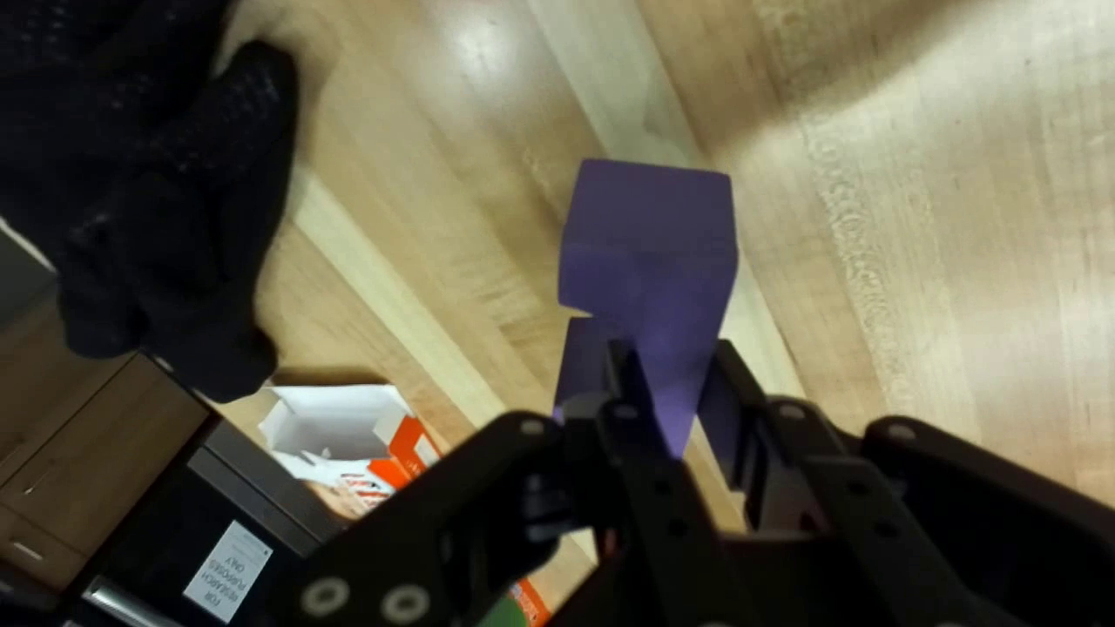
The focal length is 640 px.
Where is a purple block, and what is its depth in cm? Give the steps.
Location: (650, 218)
Opposite edges: (559, 284), (723, 317)
Apparent span = √((723 - 559)² + (317 - 284)²) = 167 px
Real span ≈ 3.9 cm
Depth = focal length · real span / apparent span = 640 · 3.9 / 167 = 14.9 cm
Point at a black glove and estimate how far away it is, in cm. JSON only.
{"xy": [165, 200], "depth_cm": 18.7}
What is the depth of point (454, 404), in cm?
31.5
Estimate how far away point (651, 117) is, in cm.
18.3
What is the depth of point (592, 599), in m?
0.083
